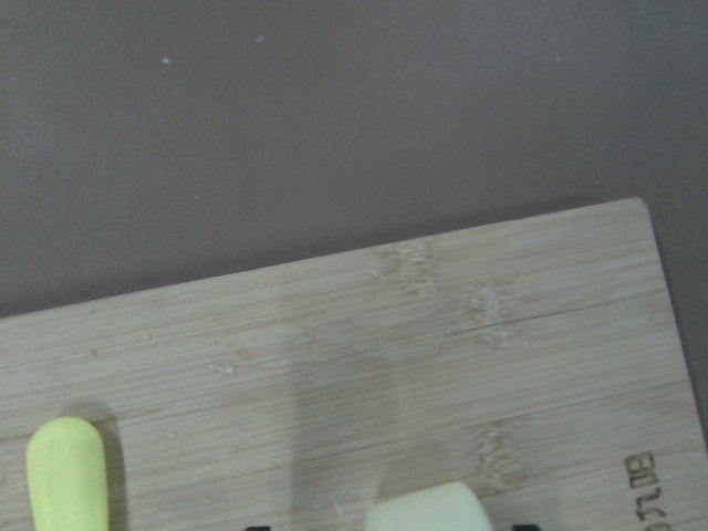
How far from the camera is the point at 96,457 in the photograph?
157 millimetres

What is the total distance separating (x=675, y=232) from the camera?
0.195m

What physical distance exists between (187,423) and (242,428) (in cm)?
1.8

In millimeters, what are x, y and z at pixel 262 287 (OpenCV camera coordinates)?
(-30, 6, 170)

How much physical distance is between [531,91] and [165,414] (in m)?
0.176

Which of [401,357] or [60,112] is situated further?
[60,112]

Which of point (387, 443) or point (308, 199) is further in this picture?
point (308, 199)

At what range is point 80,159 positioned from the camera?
7.46 inches

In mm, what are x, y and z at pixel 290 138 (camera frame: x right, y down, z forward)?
(-24, -49, 193)

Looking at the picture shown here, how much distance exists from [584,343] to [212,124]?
153 mm

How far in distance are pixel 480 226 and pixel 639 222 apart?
54 millimetres

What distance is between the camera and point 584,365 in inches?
6.75

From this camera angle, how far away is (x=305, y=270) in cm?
17.1

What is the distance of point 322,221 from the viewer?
0.625 feet

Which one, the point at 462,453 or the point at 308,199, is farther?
the point at 308,199

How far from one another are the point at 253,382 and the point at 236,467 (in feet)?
0.089

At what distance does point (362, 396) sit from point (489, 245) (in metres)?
0.066

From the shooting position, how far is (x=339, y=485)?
0.165 metres

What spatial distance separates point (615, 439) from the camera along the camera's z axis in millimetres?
170

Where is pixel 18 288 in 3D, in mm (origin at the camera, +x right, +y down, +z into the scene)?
(-121, 7, 184)

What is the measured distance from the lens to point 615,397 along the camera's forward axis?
171 millimetres
